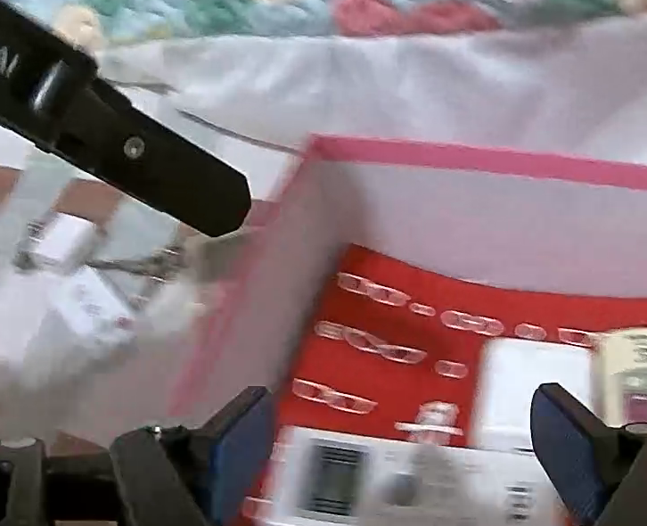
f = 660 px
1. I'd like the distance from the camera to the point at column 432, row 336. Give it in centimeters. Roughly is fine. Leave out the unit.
35
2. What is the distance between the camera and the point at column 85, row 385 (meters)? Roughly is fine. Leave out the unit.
0.40
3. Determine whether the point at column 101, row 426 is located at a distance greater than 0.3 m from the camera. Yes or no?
Yes.
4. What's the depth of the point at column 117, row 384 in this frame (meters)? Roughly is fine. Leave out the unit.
0.40
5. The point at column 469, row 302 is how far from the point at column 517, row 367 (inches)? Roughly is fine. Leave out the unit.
3
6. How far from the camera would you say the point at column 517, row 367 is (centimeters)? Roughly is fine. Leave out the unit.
30
